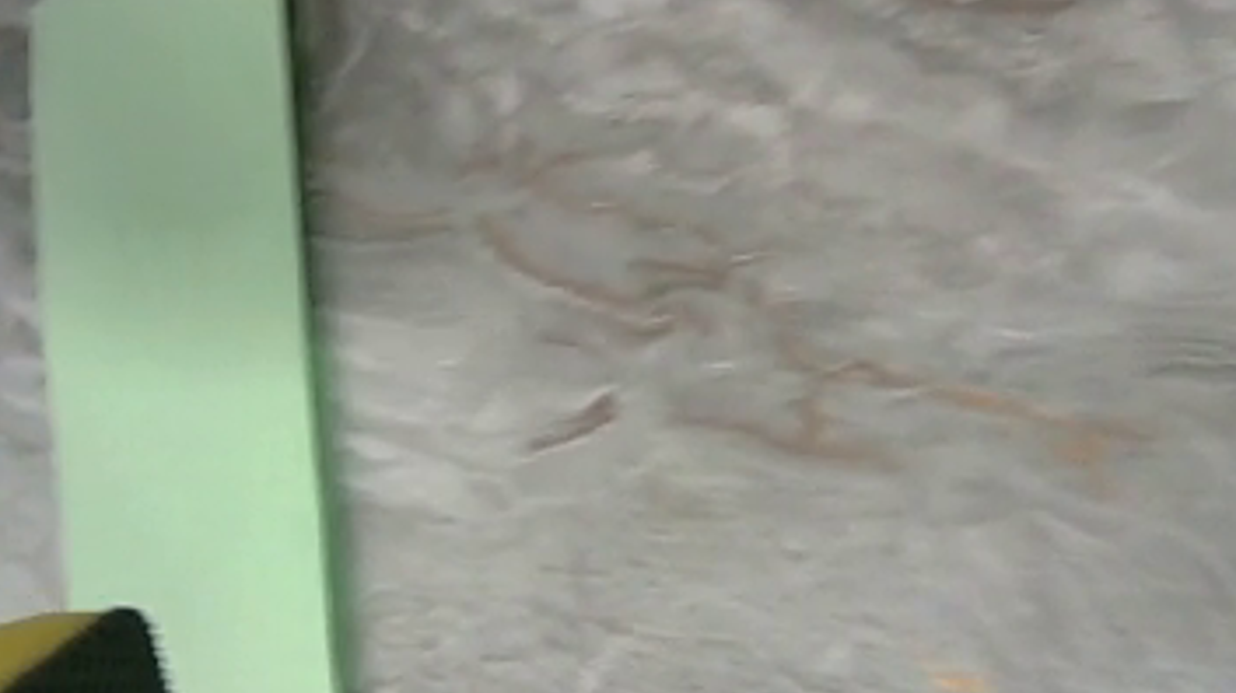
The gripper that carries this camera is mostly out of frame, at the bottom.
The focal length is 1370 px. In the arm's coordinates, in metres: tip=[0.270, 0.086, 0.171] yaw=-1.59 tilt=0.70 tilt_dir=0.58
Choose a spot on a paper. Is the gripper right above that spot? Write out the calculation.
Paper: at (180, 323)
Where the gripper would land: (1156, 443)
Offset right in the image: about -0.230 m
Offset up in the image: about 0.025 m
Image right, in the arm's axes = (cos(yaw), sin(yaw)) = (cos(-1.59), sin(-1.59)) = (-0.019, -1.000)
Image up, in the arm's axes = (-sin(yaw), cos(yaw)) = (1.000, -0.019)
Move = offset right * image right + offset up * image up = -0.230 * (-0.019, -1.000) + 0.025 * (1.000, -0.019) = (0.029, 0.230) m
New position = tip + move = (0.270, 0.086) + (0.029, 0.230) = (0.299, 0.316) m
Distance to move = sqrt(0.029^2 + 0.230^2) = 0.232 m
Lined up (within 0.02 m)? 0.232 >= 0.02, so no
